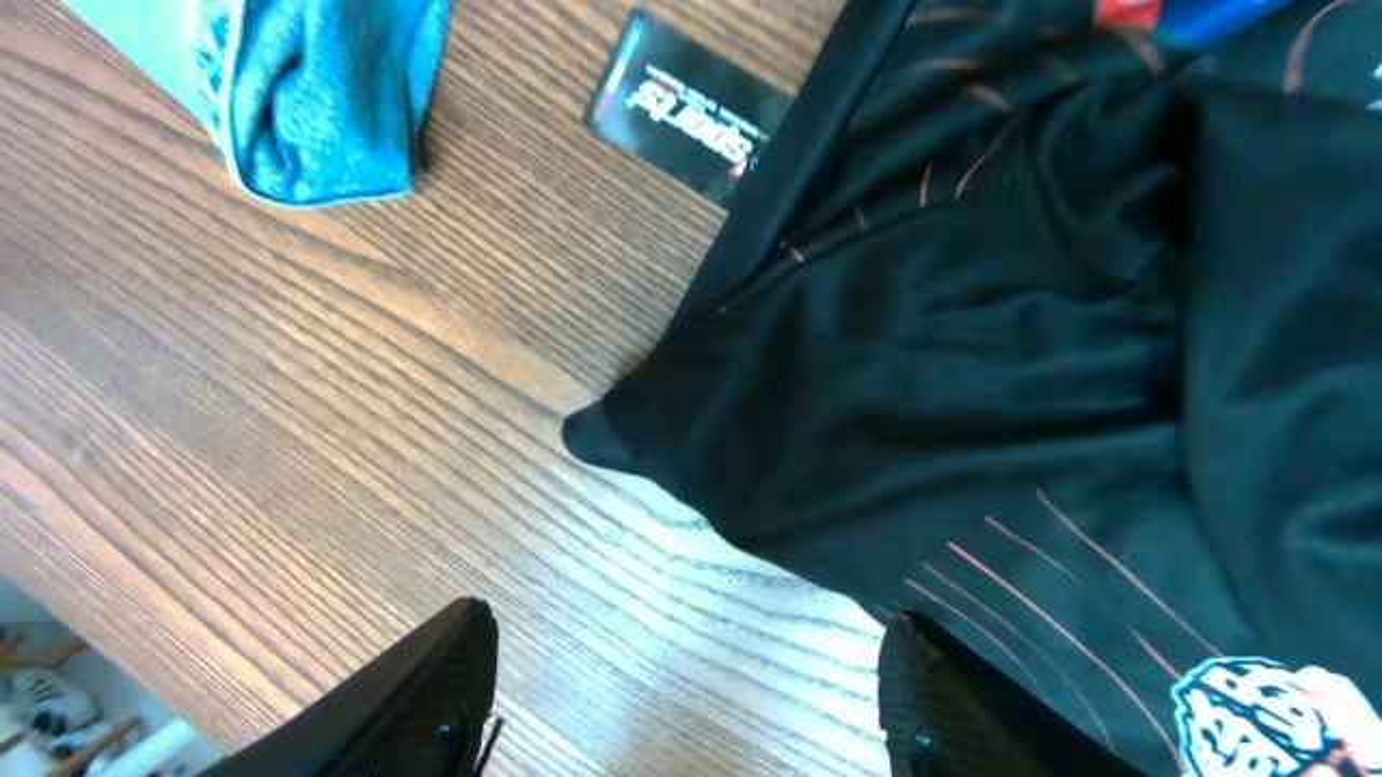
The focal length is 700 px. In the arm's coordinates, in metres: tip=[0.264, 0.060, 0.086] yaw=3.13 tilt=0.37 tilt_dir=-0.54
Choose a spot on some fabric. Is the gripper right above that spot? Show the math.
Fabric: at (1000, 396)
Where the gripper would land: (801, 440)
Offset right in the image ≈ 0.045 m
Offset up in the image ≈ 0.014 m
Image right, in the arm's axes = (cos(yaw), sin(yaw)) = (cos(3.13), sin(3.13)) = (-1.000, 0.012)
Image up, in the arm's axes = (-sin(yaw), cos(yaw)) = (-0.012, -1.000)
Move = offset right × image right + offset up × image up = 0.045 × (-1.000, 0.012) + 0.014 × (-0.012, -1.000) = (-0.045, -0.013) m
New position = tip + move = (0.264, 0.060) + (-0.045, -0.013) = (0.219, 0.047) m
Length of the move = √((-0.045)² + (-0.013)²) = 0.047 m
Lined up (within 0.02 m)? 0.047 ≥ 0.02, so no
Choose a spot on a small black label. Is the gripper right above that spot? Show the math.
Small black label: at (683, 108)
Where the gripper would land: (801, 440)
Offset right in the image ≈ -0.034 m
Offset up in the image ≈ 0.079 m
Image right, in the arm's axes = (cos(yaw), sin(yaw)) = (cos(3.13), sin(3.13)) = (-1.000, 0.012)
Image up, in the arm's axes = (-sin(yaw), cos(yaw)) = (-0.012, -1.000)
Move = offset right × image right + offset up × image up = -0.034 × (-1.000, 0.012) + 0.079 × (-0.012, -1.000) = (0.033, -0.079) m
New position = tip + move = (0.264, 0.060) + (0.033, -0.079) = (0.297, -0.019) m
Length of the move = √(0.033² + (-0.079)²) = 0.086 m
Lined up (within 0.02 m)? 0.086 ≥ 0.02, so no
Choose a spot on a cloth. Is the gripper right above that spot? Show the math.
Cloth: at (299, 76)
Where the gripper would land: (801, 440)
Offset right in the image ≈ -0.120 m
Offset up in the image ≈ 0.086 m
Image right, in the arm's axes = (cos(yaw), sin(yaw)) = (cos(3.13), sin(3.13)) = (-1.000, 0.012)
Image up, in the arm's axes = (-sin(yaw), cos(yaw)) = (-0.012, -1.000)
Move = offset right × image right + offset up × image up = -0.120 × (-1.000, 0.012) + 0.086 × (-0.012, -1.000) = (0.119, -0.087) m
New position = tip + move = (0.264, 0.060) + (0.119, -0.087) = (0.383, -0.027) m
Length of the move = √(0.119² + (-0.087)²) = 0.147 m
Lined up (within 0.02 m)? 0.147 ≥ 0.02, so no
